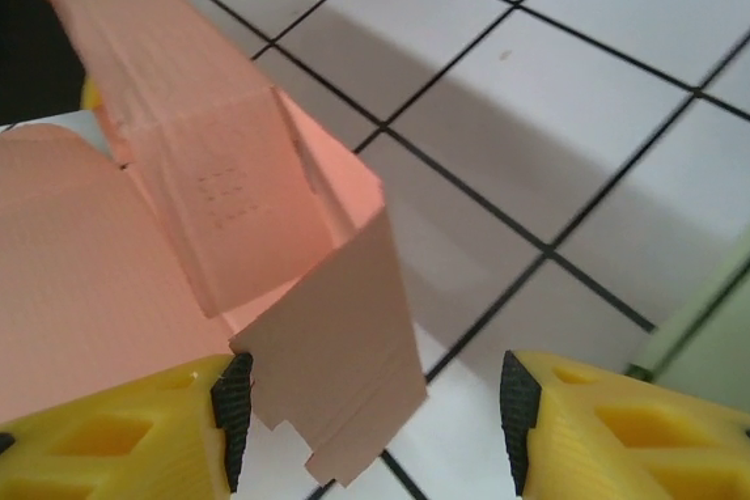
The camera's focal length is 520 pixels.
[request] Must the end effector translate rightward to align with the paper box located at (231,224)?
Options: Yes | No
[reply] No
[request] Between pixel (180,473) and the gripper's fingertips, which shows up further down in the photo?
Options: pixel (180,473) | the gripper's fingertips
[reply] pixel (180,473)
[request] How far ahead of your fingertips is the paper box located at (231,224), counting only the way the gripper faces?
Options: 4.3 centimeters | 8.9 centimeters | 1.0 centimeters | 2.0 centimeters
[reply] 4.3 centimeters
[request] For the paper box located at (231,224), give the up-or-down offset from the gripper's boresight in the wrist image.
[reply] Up by 0.8 centimeters.
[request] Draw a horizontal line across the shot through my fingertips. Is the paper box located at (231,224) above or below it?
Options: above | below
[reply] above
